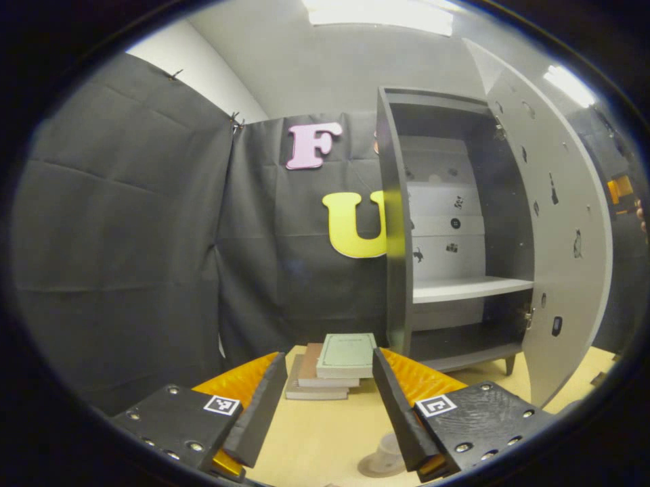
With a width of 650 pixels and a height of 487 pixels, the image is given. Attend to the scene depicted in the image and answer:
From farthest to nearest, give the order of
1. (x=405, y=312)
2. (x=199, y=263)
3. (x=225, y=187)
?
(x=225, y=187) → (x=199, y=263) → (x=405, y=312)

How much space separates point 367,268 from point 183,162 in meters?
0.987

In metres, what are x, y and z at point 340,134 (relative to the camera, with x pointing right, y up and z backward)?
(0.079, 0.676, -1.039)

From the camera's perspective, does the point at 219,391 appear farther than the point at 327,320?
No

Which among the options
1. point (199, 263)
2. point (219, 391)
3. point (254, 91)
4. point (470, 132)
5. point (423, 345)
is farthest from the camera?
point (254, 91)

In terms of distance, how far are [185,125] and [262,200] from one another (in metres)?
0.613

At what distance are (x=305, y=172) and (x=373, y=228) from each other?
1.510 ft

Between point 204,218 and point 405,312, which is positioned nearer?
point 405,312

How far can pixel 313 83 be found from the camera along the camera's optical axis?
1836mm

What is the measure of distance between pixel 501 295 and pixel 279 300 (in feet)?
2.974

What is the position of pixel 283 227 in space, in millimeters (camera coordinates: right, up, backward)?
(-190, 82, -970)

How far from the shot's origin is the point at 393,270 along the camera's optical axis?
600 millimetres

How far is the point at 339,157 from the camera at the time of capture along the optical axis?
39.97 inches

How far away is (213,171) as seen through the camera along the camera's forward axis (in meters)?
0.961

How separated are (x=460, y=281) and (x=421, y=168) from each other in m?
0.508

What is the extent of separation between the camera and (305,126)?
3.526ft

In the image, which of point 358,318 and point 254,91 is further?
point 254,91

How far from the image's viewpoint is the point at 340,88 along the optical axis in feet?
6.254

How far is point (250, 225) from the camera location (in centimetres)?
97.4

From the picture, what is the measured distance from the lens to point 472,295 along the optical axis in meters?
0.412

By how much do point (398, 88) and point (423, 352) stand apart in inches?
35.49

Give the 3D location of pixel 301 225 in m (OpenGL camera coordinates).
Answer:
(-0.105, 0.091, -0.961)

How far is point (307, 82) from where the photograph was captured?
1.822 metres
